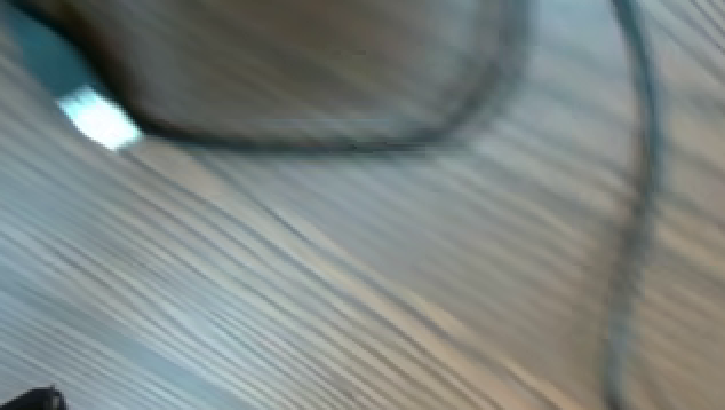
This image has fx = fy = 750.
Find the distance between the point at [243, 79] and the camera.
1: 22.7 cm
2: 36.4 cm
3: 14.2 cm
1

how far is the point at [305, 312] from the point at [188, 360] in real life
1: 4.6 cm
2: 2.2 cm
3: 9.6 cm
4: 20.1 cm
1

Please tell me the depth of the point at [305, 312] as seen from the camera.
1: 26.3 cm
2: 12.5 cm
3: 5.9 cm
1

